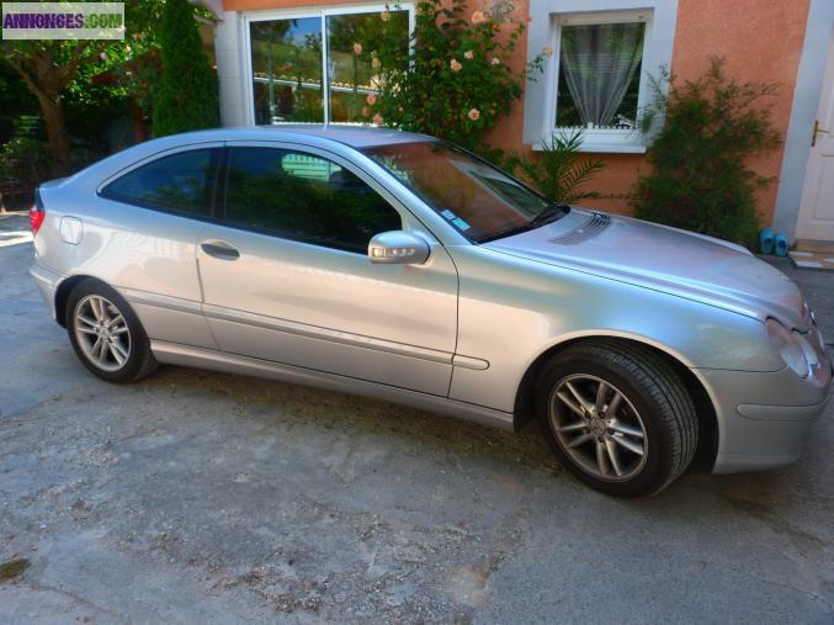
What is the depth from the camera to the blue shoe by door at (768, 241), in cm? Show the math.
Opposite edges: (767, 228), (766, 254)
Real span across the view ≈ 27.0 cm
Apparent span = √((767 − 766)² + (254 − 228)²) = 26 px
Focal length ≈ 660 px
Distance from the camera = focal length × real span / apparent span = 660 × 27.0 / 26 = 685.4 cm
